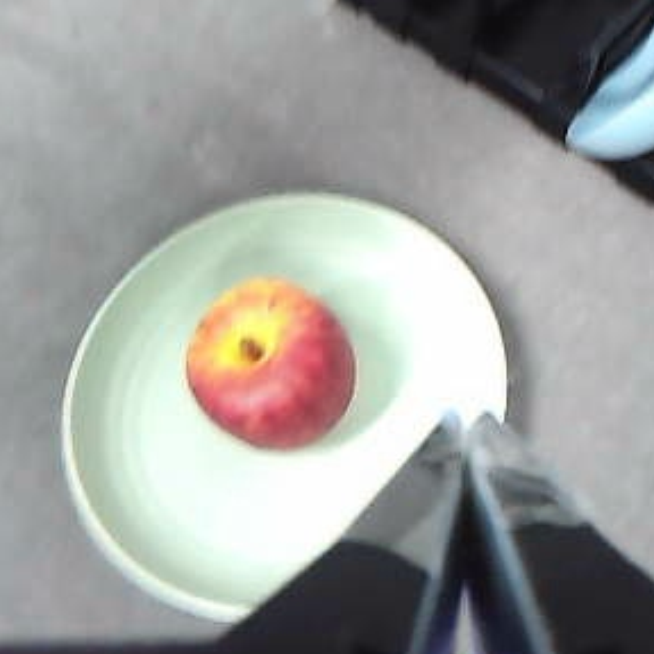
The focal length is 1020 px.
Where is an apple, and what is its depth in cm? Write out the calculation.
Position in the image: (271, 355)
Endpoints: (211, 305), (332, 426)
Size in the image = √((332 - 211)² + (426 - 305)²) = 171 px
Actual size ≈ 7.3 cm
Depth = focal length × actual size / size in the image = 1020 × 7.3 / 171 = 43.5 cm
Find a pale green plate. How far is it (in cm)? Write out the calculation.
Position in the image: (210, 518)
Endpoints: (82, 522), (444, 243)
Size in the image = √((444 - 82)² + (522 - 243)²) = 457 px
Actual size ≈ 20.0 cm
Depth = focal length × actual size / size in the image = 1020 × 20.0 / 457 = 44.6 cm
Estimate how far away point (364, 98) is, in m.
0.566
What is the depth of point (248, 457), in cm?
46.8
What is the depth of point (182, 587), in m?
0.430
